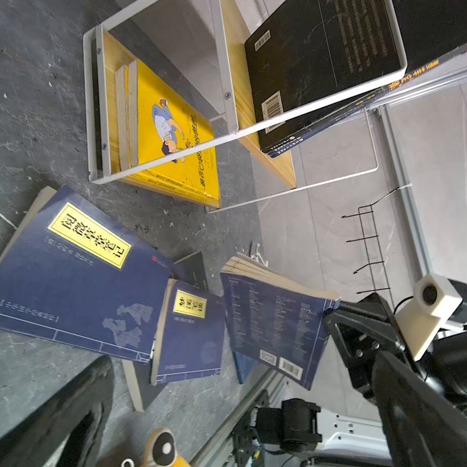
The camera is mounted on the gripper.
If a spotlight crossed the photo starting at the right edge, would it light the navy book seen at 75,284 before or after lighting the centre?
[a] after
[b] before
a
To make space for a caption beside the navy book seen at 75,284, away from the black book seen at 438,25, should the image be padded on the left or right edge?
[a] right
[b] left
b
